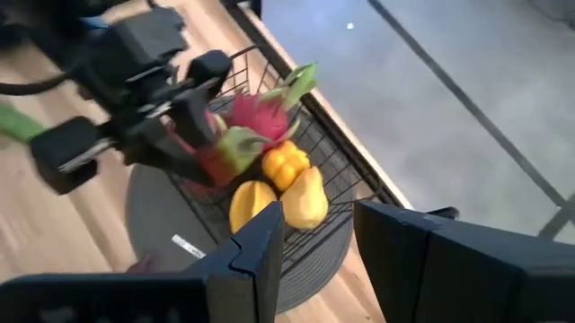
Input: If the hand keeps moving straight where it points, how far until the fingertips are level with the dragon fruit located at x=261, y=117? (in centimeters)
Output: 31.7 cm
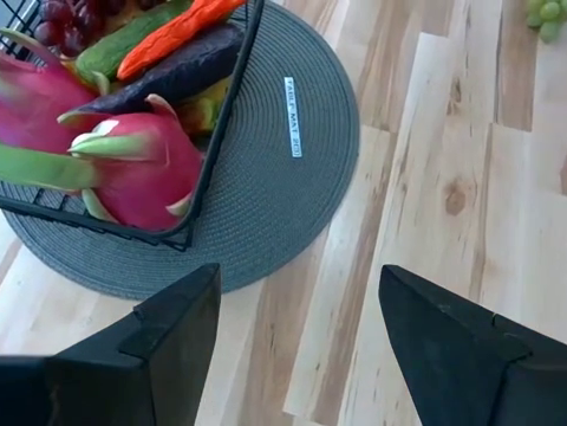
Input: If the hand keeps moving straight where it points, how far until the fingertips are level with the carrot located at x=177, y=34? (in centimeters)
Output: 24.1 cm
